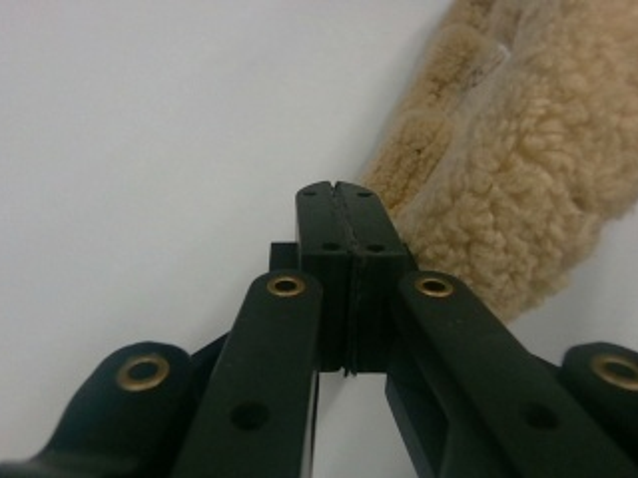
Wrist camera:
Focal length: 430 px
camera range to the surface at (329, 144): 23.4 cm
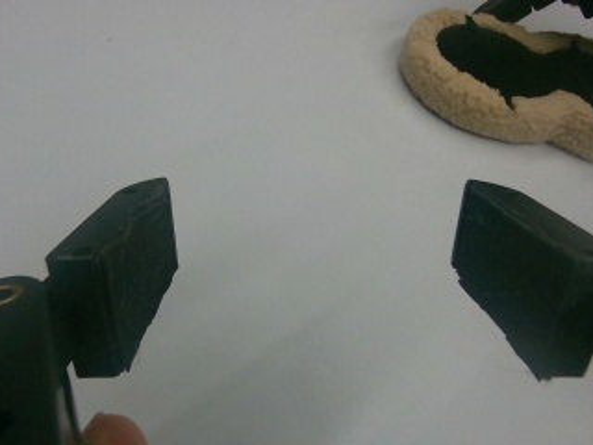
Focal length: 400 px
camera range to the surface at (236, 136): 24.1 cm
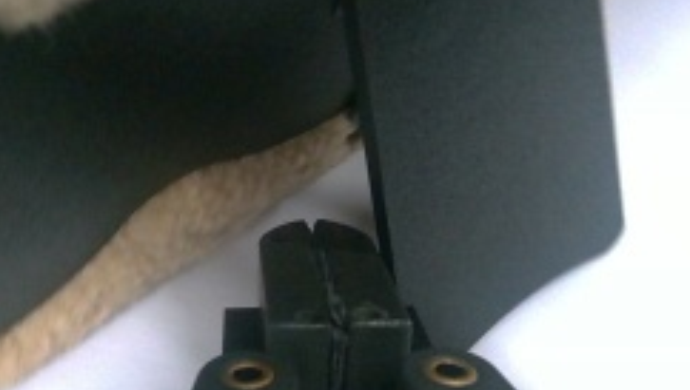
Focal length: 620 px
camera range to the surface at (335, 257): 9.6 cm
